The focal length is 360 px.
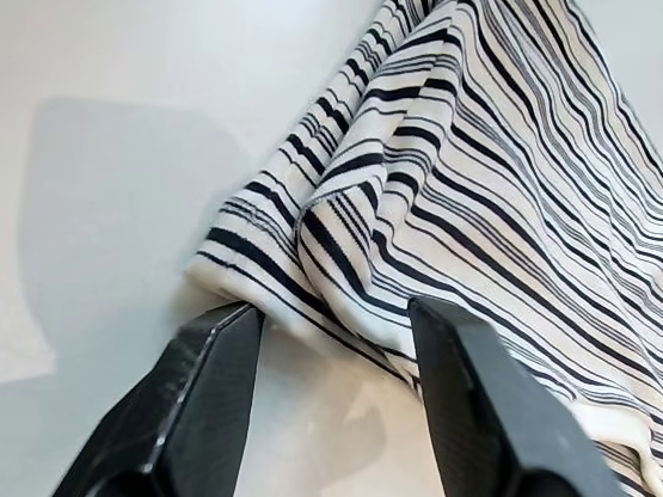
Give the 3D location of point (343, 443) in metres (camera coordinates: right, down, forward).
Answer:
(0.004, 0.063, 0.111)

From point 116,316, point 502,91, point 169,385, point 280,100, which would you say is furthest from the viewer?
point 502,91

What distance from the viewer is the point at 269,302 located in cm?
9.3

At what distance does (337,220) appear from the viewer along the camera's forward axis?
0.096m

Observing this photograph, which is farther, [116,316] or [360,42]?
[360,42]

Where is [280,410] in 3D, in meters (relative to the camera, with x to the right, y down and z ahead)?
(-0.015, 0.048, 0.104)

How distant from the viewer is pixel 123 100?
0.097m

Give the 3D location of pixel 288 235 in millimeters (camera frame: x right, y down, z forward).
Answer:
(-12, -3, 101)

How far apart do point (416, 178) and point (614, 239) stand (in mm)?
165

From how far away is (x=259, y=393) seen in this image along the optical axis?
0.102 meters

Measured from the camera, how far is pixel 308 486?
104 mm

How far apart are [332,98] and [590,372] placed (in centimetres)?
17.6

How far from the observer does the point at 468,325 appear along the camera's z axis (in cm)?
7.2

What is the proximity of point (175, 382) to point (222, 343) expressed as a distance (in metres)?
0.013

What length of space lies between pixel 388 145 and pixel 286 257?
0.050 meters

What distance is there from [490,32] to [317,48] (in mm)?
77

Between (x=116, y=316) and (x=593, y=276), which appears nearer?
(x=116, y=316)

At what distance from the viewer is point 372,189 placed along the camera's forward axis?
10.2cm

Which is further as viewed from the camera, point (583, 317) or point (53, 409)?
point (583, 317)

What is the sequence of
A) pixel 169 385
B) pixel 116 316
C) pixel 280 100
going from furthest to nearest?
1. pixel 280 100
2. pixel 116 316
3. pixel 169 385

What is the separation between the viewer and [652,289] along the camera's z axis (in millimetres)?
227

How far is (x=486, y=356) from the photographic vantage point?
0.064 m

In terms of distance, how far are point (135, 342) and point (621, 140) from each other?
0.286 m
